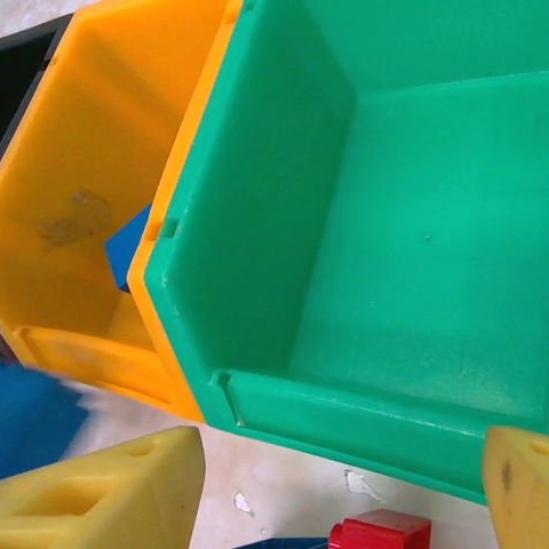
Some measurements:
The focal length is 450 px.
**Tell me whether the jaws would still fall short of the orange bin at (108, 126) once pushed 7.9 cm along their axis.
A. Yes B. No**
A. Yes

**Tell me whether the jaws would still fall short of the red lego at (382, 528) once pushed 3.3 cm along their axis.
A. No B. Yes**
A. No

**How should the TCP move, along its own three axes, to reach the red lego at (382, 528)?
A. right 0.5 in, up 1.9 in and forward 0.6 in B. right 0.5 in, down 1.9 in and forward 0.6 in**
B. right 0.5 in, down 1.9 in and forward 0.6 in

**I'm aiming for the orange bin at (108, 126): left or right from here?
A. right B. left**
B. left

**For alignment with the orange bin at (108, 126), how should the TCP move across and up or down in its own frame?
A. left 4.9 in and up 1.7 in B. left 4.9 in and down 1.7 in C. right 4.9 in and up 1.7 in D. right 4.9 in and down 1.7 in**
A. left 4.9 in and up 1.7 in

